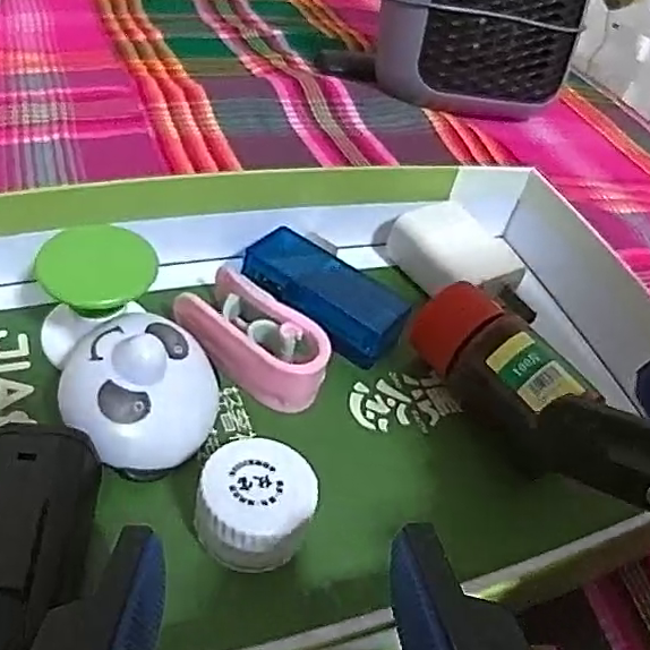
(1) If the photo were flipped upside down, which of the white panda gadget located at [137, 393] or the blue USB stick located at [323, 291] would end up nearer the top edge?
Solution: the white panda gadget
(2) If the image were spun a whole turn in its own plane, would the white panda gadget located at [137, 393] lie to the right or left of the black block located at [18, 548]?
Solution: right
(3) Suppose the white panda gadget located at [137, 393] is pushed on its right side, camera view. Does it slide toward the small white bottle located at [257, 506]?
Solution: no
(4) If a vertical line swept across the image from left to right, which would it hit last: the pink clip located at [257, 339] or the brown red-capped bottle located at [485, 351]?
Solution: the brown red-capped bottle
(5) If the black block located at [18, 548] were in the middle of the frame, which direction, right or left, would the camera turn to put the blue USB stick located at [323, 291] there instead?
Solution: right
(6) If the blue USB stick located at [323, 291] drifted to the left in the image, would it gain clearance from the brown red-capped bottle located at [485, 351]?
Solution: yes
